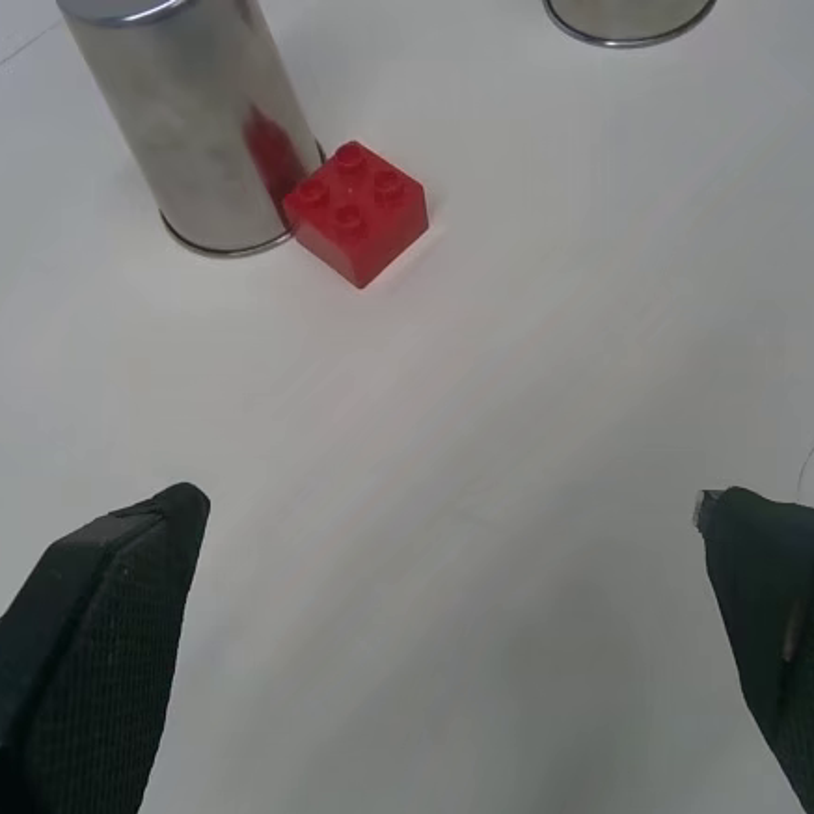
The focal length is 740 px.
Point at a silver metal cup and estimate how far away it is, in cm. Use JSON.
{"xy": [189, 73], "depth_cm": 19.0}
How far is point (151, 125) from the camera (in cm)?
20.4
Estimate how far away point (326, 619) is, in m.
0.189
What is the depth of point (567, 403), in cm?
20.3
